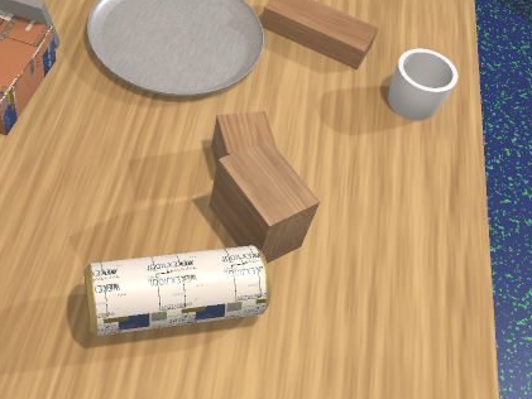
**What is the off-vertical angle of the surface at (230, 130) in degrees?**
approx. 90 degrees

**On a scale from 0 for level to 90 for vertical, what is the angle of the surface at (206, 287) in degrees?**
approx. 29 degrees

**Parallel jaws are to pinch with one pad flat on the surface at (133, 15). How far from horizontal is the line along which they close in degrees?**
approx. 90 degrees

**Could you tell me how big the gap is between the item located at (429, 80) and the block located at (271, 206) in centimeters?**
approx. 17.4 cm

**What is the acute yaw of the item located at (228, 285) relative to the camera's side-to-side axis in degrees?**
approx. 14 degrees

